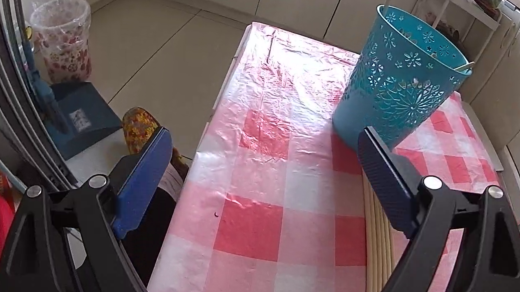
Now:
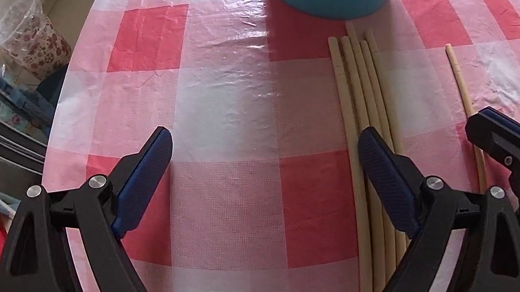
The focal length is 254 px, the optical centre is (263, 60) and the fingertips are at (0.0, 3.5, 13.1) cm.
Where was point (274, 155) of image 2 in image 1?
[333, 214]
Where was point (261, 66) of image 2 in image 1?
[329, 171]
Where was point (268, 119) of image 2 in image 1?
[331, 197]
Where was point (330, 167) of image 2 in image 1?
[357, 224]
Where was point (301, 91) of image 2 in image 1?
[346, 187]
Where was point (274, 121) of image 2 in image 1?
[334, 199]
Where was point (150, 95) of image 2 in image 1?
[270, 169]
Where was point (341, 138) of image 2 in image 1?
[362, 212]
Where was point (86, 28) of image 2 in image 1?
[220, 109]
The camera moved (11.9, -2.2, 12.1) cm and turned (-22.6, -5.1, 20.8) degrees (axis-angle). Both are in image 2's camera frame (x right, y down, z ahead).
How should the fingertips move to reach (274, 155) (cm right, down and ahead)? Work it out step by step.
In image 1: (333, 214)
Lens distortion: too large to triangulate
Depth by eye ≈ 12.0 cm
Right of the camera ≈ 0.5 cm
Down from the camera ≈ 4.7 cm
Offset = (right, down, depth) - fingertips = (0.5, 4.7, 12.0) - (0.0, 3.5, 13.1) = (0.5, 1.2, -1.1) cm
Between the fingers? yes
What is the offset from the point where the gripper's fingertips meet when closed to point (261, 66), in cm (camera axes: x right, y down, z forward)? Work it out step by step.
In image 1: (329, 171)
Lens distortion: too large to triangulate
Depth by eye ≈ 14.9 cm
Right of the camera = (x - centre x) × depth / focal length = (261 - 263) × 14.9 / 254 = -0.1 cm
Down from the camera = (y - centre y) × depth / focal length = (66 - 60) × 14.9 / 254 = 0.4 cm
Offset = (right, down, depth) - fingertips = (-0.1, 0.4, 14.9) - (0.0, 3.5, 13.1) = (-0.1, -3.1, 1.8) cm
Between the fingers? no
